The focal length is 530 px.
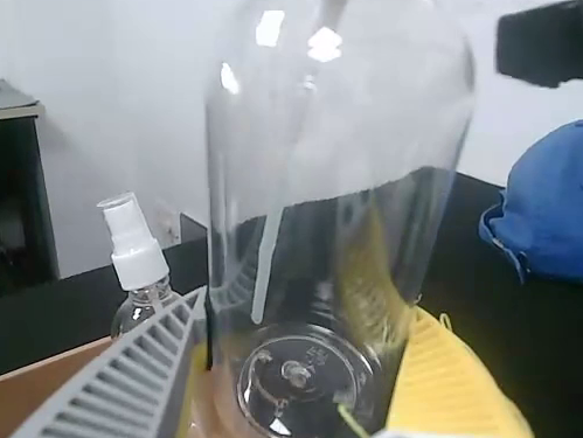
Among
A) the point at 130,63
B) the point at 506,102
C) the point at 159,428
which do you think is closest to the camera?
the point at 159,428

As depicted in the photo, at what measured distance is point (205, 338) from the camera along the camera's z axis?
11.4cm

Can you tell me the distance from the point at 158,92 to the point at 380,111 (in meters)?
1.572

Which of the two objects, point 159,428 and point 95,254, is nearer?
point 159,428

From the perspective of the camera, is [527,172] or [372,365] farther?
[527,172]

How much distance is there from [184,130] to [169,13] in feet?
1.025

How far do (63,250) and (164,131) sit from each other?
679 millimetres

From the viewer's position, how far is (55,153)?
1.839m

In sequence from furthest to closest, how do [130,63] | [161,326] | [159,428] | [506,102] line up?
[130,63] > [506,102] > [161,326] > [159,428]

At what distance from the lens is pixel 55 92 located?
1.849 metres

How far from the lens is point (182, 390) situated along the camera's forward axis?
100 millimetres

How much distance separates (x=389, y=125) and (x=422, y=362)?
45mm

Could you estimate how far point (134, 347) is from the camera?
10.2 centimetres

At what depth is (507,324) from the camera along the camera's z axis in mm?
458

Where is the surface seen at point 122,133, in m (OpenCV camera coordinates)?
(-0.589, -0.296, 1.823)

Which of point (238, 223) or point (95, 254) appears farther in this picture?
point (95, 254)

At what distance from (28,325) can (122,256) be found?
0.263 metres

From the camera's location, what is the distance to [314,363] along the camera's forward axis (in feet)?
0.334

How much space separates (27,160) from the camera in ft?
5.661

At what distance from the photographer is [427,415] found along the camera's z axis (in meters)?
0.087

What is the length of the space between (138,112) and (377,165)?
1.709 m

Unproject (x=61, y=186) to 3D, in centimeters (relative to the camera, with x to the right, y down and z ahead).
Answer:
(-81.5, -11.6, 186.0)

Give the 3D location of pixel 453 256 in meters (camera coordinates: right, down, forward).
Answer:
(0.175, 0.040, 0.583)
